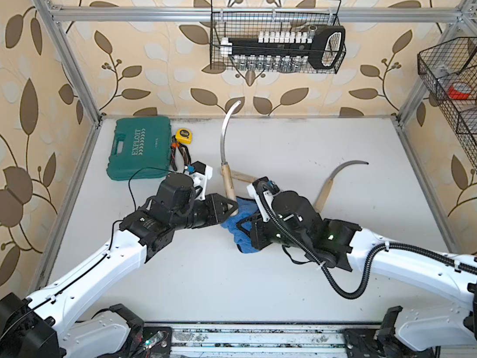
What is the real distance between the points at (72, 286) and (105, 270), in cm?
4.9
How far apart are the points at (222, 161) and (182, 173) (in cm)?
18.3
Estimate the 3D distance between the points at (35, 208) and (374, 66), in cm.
114.8
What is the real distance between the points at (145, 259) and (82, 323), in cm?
15.9
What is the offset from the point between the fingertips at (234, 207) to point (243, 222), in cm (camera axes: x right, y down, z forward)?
2.0, 3.0, -2.9
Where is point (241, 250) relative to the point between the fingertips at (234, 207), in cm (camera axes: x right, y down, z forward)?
1.9, 11.4, 2.3
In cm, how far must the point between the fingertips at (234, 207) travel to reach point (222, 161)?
11.8
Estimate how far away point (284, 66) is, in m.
0.896
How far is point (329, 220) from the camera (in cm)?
63.0
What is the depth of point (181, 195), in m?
0.618
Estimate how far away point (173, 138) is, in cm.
113.8
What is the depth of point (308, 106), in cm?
122.7
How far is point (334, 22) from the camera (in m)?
0.928
